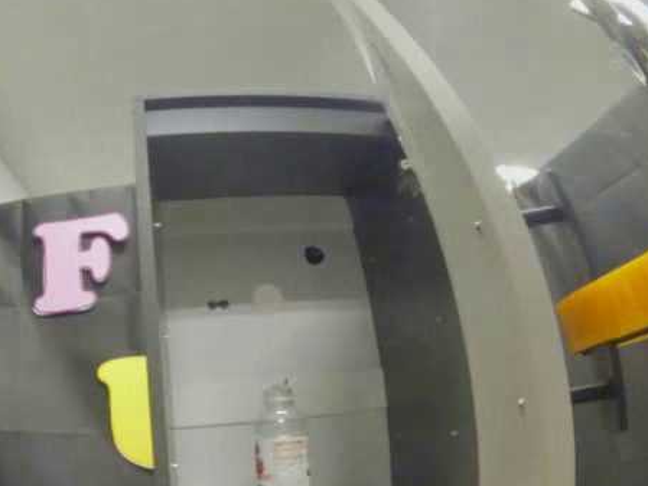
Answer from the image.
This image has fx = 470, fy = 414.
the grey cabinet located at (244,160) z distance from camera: 77.1 centimeters.
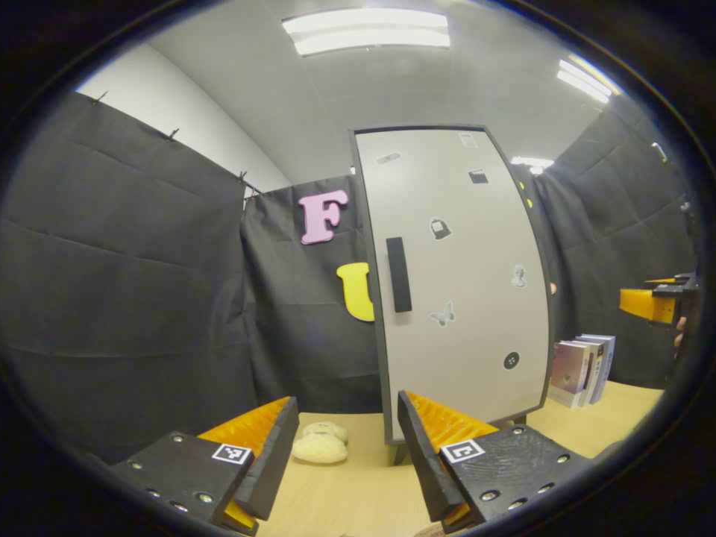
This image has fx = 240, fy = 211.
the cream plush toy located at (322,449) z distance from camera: 48.8 centimeters.
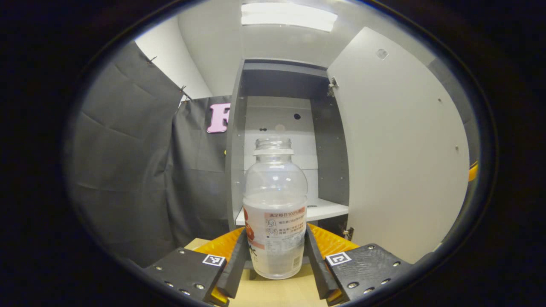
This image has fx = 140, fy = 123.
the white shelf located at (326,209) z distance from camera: 40.7 centimeters.
